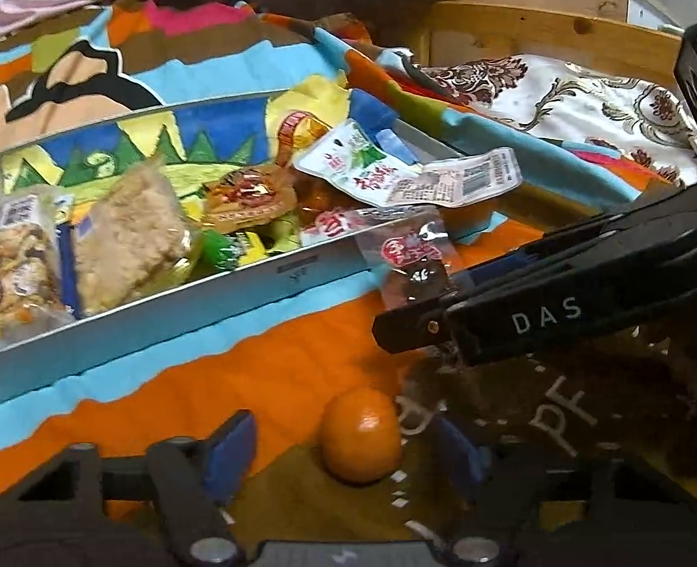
<question>Would the surface at (160, 203) be more than 530mm from the camera in this shot? (Y/N)</question>
<answer>N</answer>
<question>Work out which of the surface at (634, 348) and the surface at (162, 139) is closer to the camera.</question>
<answer>Should be the surface at (634, 348).</answer>
<question>does the surface at (189, 188) sit closer to the lens than the surface at (16, 449) does
(Y/N)</question>
<answer>N</answer>
